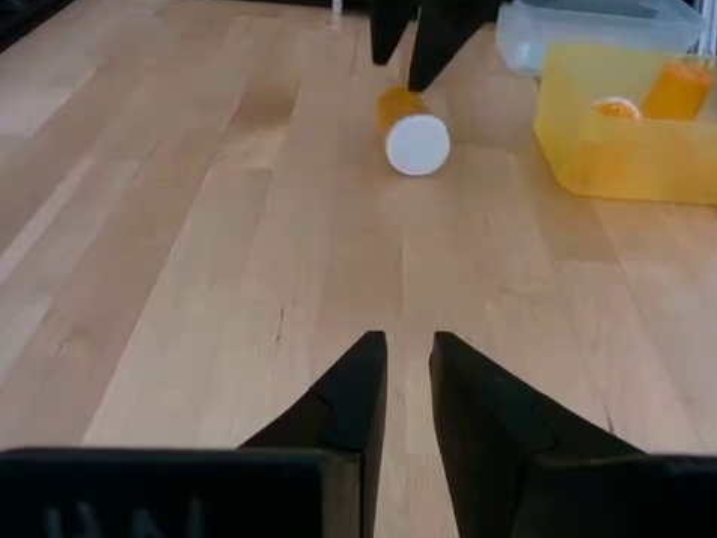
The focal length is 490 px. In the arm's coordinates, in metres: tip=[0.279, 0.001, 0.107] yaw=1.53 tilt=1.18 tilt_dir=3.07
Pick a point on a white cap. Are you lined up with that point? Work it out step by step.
White cap: pixel (417, 145)
Where the gripper would land if lowered vertically: below the picture
Offset right in the picture ≈ 0.033 m
Offset up in the picture ≈ 0.253 m
Picture right, in the arm's axes = (cos(yaw), sin(yaw)) = (cos(1.53), sin(1.53)) = (0.041, 0.999)
Picture up, in the arm's axes = (-sin(yaw), cos(yaw)) = (-0.999, 0.041)
Move = offset right × picture right + offset up × picture up = 0.033 × (0.041, 0.999) + 0.253 × (-0.999, 0.041) = (-0.251, 0.043) m
Target = tip + move = (0.279, 0.001) + (-0.251, 0.043) = (0.028, 0.044) m
Distance to move = √((-0.251)² + 0.043²) = 0.255 m
Lined up (within 0.02 m)? 0.255 ≥ 0.02, so no
